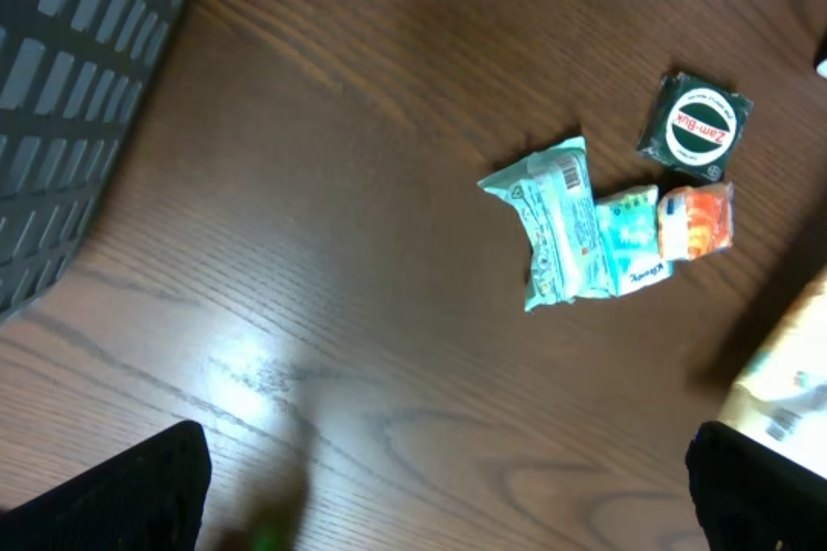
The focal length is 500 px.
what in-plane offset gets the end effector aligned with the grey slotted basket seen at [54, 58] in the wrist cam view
6.2 inches left / 2.5 inches up
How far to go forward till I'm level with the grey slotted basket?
5.8 inches
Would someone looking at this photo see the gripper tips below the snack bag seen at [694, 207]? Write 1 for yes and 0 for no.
1
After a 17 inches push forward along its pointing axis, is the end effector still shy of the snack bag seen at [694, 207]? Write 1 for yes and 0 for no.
0
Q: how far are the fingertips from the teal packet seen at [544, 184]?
10.9 inches
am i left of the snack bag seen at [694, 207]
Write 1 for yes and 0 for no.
1
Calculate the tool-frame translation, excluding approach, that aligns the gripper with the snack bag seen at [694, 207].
7.1 inches right / 1.6 inches down
